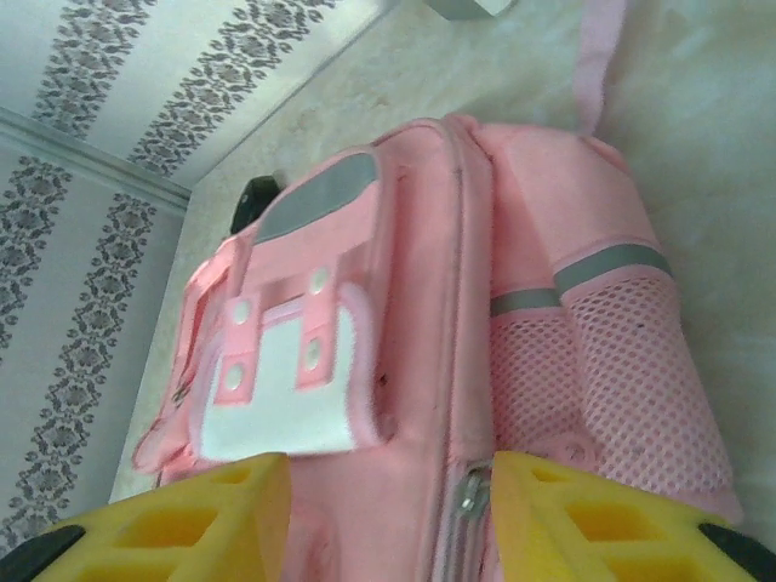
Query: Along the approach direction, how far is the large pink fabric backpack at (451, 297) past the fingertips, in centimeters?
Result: 10 centimeters
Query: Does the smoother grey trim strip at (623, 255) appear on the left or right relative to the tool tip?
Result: right
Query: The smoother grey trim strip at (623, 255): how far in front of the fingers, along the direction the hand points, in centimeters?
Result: 9 centimeters
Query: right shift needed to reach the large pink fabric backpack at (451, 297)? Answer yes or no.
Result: yes
